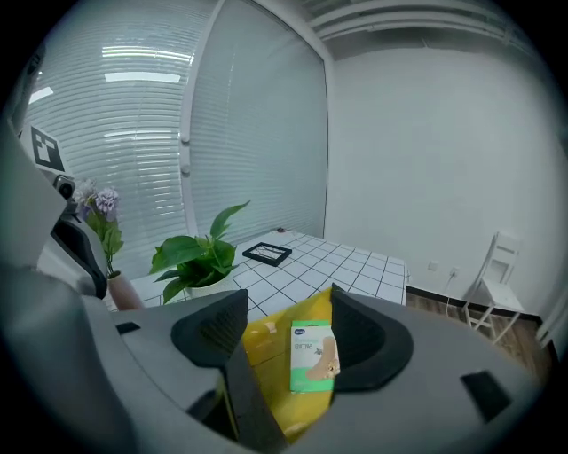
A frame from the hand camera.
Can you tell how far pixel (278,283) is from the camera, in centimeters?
34.7 centimeters from the camera.
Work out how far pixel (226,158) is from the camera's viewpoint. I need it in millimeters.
I'd say 495 millimeters.
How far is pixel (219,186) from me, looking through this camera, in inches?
About 19.8 inches from the camera.
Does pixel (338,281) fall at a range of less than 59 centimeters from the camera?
yep
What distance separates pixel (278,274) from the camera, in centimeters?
Roughly 38.4 centimeters from the viewpoint.
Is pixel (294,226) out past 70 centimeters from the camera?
yep
